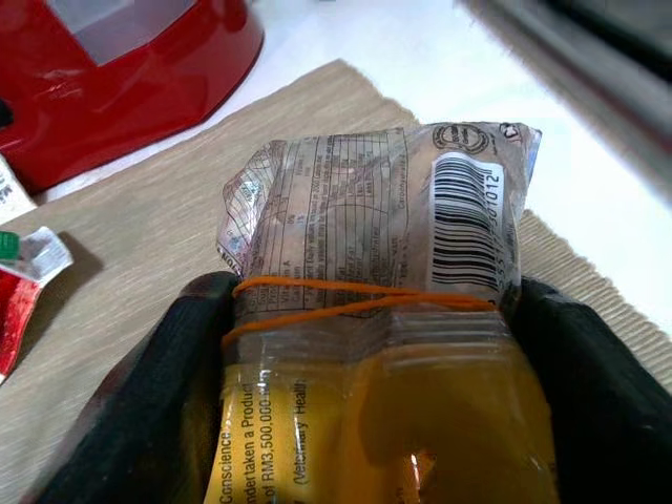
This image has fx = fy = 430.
(1) How much farther away does pixel (69, 237) sit than pixel (230, 189)? Round it. Tell me briefly.
Solution: 11 cm farther.
(2) Depth reading at the banded packet seen at (378, 252)? Round it. Tell me briefly.
Solution: About 8 cm from the camera.
(3) Say the depth of pixel (155, 293). Round it. Tell me briefly.
Solution: Close to 17 cm.
(4) Farther one, pixel (299, 375) or pixel (53, 218)? Tell me briefly.
Solution: The more distant is pixel (53, 218).
(5) Tell me the distance between the camera and pixel (423, 204). Round it. Tell me briefly.
Solution: It's about 8 cm away.
(6) Could you estimate how far pixel (166, 54) is from the camera? Round it. Tell me briefly.
Solution: That's 24 cm.
